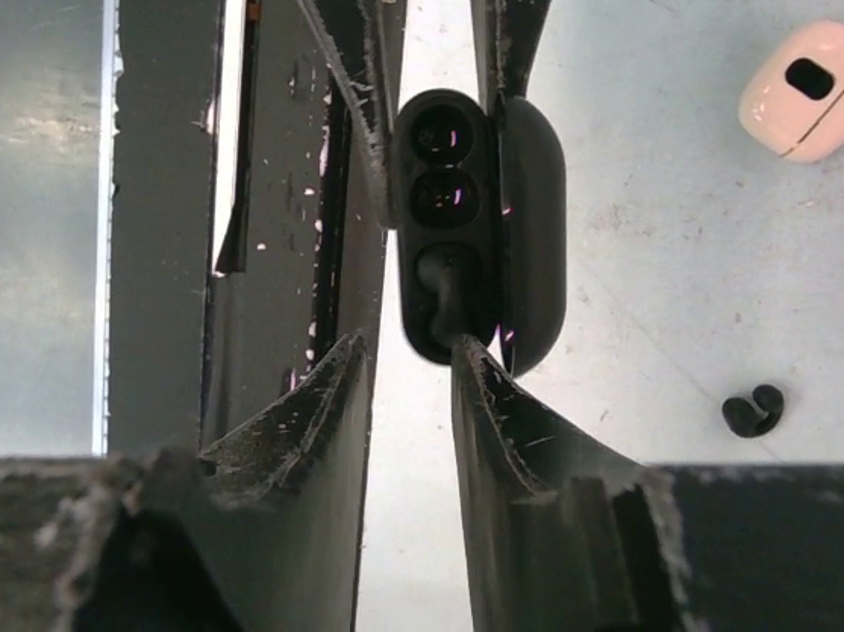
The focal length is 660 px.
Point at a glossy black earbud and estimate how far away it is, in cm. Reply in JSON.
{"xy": [755, 412], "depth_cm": 29.0}
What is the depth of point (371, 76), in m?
0.144
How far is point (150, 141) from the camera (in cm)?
34.4
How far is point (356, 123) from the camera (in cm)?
15.4
